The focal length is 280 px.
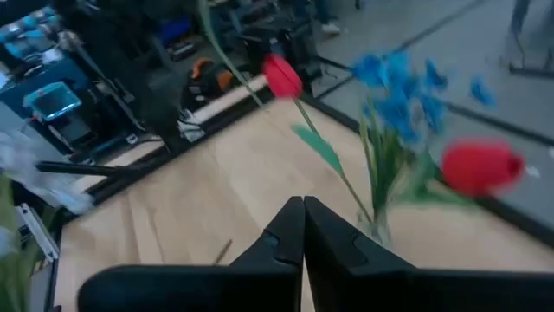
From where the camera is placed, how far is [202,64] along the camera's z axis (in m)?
1.785

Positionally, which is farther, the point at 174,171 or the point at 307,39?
the point at 307,39

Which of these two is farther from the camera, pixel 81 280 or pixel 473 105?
pixel 473 105

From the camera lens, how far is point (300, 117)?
0.748 metres

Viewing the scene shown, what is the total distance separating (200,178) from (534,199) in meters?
1.464

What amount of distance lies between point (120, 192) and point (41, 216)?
0.179 meters

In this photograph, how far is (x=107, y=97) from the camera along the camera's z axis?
8.011 ft

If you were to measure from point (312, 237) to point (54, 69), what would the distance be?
276.3cm

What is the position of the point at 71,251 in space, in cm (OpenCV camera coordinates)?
(-47.3, 21.6, 63.5)

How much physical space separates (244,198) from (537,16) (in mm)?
2857

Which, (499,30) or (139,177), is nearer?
(139,177)

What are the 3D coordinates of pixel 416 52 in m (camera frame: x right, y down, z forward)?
(1.179, -0.891, 2.358)

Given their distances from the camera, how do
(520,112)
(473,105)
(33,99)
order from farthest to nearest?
(33,99) > (473,105) > (520,112)

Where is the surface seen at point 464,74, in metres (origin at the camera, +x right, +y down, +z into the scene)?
(1.318, -0.583, 1.960)

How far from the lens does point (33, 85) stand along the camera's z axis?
210.4cm

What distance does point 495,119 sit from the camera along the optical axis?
1.605m

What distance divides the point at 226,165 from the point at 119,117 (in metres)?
2.330

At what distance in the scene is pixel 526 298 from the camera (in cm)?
3.5

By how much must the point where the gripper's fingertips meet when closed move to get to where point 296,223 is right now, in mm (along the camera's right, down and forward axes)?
(-5, 0, -30)

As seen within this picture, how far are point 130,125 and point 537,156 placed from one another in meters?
3.000

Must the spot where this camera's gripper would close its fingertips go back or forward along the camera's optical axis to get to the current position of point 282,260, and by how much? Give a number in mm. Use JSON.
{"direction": "back", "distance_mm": 50}

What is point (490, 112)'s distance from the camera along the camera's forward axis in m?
1.650

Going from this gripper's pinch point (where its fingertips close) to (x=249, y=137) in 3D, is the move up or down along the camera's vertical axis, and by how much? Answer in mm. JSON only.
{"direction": "up", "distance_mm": 73}

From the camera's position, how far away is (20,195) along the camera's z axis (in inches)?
25.42

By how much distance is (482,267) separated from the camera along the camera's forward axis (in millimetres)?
383

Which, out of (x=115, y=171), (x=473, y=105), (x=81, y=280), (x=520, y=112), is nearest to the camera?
(x=81, y=280)

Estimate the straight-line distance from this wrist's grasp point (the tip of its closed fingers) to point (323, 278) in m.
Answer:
0.036
